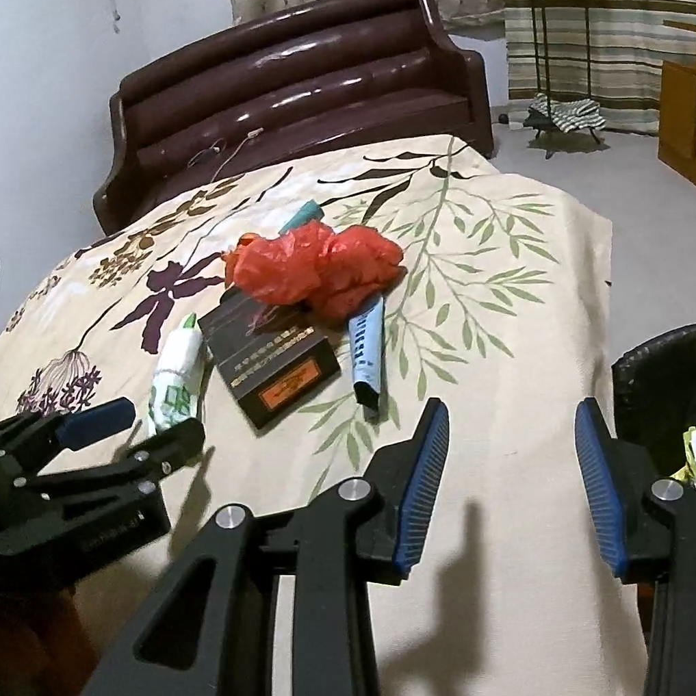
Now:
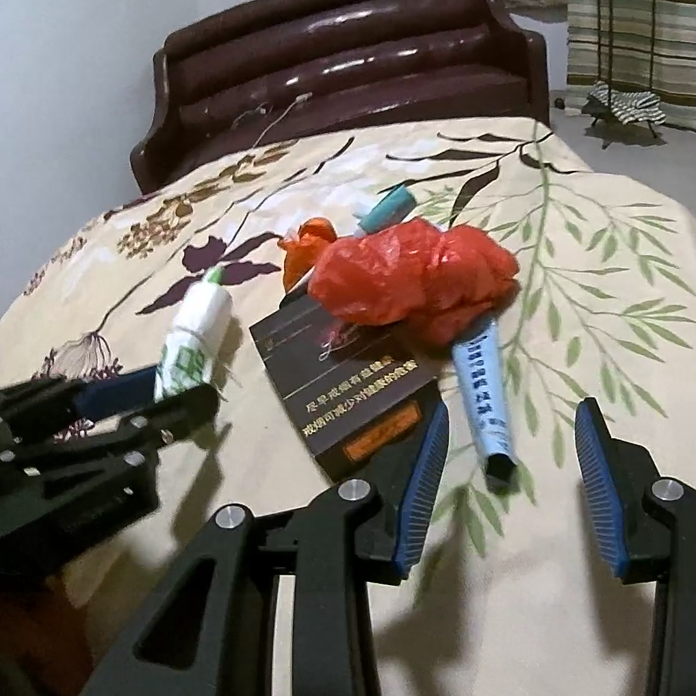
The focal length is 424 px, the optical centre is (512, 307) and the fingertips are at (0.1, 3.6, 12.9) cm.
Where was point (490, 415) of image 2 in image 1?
[361, 358]
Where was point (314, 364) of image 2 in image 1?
[242, 339]
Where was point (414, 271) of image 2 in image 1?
[307, 258]
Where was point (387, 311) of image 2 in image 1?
[287, 290]
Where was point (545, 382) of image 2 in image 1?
[416, 338]
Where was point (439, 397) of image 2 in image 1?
[332, 355]
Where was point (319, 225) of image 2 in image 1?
[251, 238]
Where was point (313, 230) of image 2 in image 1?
[246, 241]
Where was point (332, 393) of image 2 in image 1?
[253, 356]
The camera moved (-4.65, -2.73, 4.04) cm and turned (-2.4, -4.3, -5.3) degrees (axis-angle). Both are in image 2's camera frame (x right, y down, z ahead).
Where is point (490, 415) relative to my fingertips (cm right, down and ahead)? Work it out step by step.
Match in image 1: (361, 358)
Lens distortion: too large to triangulate
Depth ≈ 14.0 cm
Right of the camera ≈ -0.8 cm
Down from the camera ≈ 3.7 cm
Offset = (right, down, depth) − fingertips = (-0.8, 3.7, 14.0) − (0.1, 3.6, 12.9) = (-0.9, 0.1, 1.1) cm
Would closing now pinch that exact spot? maybe
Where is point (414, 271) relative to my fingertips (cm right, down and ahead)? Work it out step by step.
Match in image 1: (307, 258)
Lens distortion: too large to triangulate
Depth ≈ 15.5 cm
Right of the camera = (x − centre x) × depth ÷ focal length = (414 − 512) × 15.5 ÷ 424 = -3.6 cm
Down from the camera = (y − centre y) × depth ÷ focal length = (271 − 307) × 15.5 ÷ 424 = -1.3 cm
Offset = (right, down, depth) − fingertips = (-3.6, -1.3, 15.5) − (0.1, 3.6, 12.9) = (-3.7, -4.9, 2.6) cm
Would closing now pinch that exact spot? no
